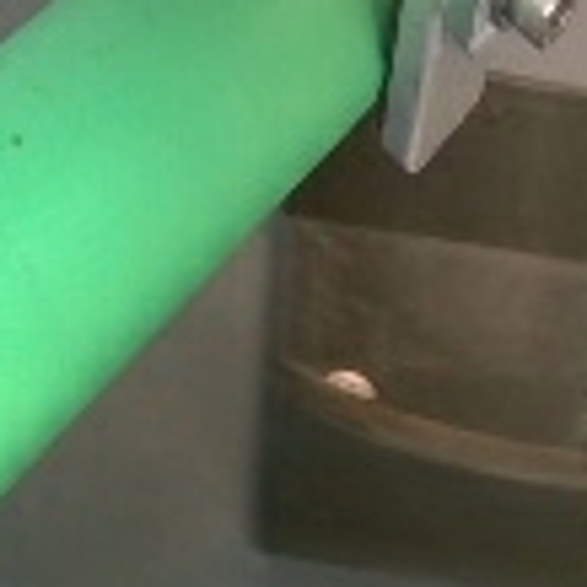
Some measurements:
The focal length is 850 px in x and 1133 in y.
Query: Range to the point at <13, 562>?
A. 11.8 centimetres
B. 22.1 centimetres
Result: B
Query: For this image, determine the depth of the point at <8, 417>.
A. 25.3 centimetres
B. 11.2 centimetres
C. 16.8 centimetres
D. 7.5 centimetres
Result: B
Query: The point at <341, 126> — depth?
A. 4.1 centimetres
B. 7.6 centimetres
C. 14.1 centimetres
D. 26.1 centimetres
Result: C
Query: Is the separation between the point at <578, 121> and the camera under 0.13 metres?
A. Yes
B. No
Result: B
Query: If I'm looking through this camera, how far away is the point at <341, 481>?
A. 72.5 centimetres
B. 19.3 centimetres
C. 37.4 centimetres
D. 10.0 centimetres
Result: B
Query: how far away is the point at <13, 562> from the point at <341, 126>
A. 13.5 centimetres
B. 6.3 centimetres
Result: A
